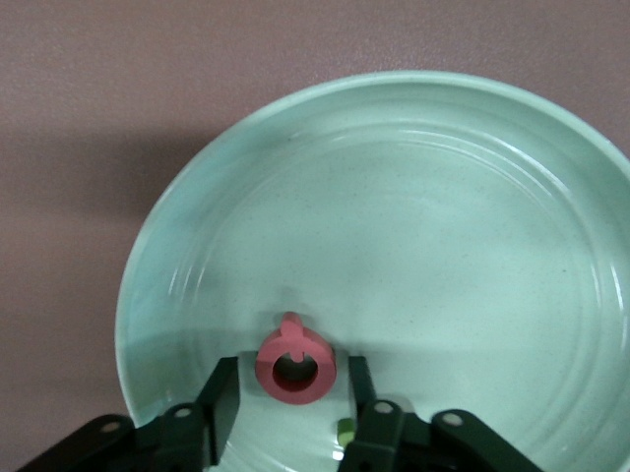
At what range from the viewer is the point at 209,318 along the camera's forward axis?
0.498ft

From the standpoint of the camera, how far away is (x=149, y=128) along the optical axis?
0.139m

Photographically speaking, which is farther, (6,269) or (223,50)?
(6,269)

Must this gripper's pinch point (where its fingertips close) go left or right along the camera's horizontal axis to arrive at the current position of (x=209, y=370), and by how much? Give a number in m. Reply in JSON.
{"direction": "left", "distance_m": 0.034}

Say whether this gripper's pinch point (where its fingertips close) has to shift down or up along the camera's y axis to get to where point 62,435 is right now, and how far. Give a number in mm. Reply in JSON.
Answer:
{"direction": "down", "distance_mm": 31}

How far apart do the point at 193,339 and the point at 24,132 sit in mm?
100

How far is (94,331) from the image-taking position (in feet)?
0.522

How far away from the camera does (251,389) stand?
162mm

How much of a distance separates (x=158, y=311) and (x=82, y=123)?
7.5 cm

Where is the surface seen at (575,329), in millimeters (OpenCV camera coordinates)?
(103, 37, 150)

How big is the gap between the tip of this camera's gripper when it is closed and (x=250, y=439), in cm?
3.4

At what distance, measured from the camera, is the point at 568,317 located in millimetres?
150

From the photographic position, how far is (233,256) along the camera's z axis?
0.146 meters

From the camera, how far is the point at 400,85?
0.366ft

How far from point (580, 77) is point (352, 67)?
80 mm

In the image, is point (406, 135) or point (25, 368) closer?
point (406, 135)

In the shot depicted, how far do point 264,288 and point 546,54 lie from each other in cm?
13.2

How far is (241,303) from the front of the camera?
15.2 centimetres

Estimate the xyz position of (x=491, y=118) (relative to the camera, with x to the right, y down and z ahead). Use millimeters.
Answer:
(56, -38, 121)

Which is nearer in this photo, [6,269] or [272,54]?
[272,54]

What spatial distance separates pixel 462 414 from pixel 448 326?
5.1 centimetres

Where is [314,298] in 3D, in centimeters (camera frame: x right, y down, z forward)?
(-0.1, 2.4, 15.2)

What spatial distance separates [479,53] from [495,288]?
0.087m

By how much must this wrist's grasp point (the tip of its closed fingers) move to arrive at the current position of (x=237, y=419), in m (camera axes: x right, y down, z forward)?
(-0.024, 0.019, 0.000)

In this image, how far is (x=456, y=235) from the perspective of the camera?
0.473 ft
